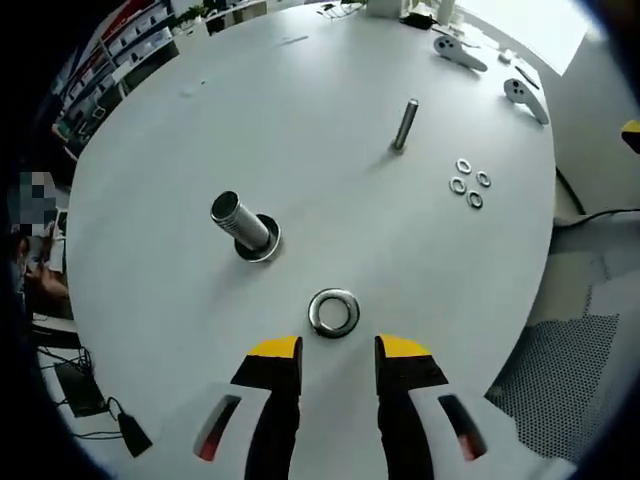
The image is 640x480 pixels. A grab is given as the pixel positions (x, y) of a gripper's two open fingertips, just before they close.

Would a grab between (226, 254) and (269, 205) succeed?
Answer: Yes

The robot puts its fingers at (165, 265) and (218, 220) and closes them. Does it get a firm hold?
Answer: No

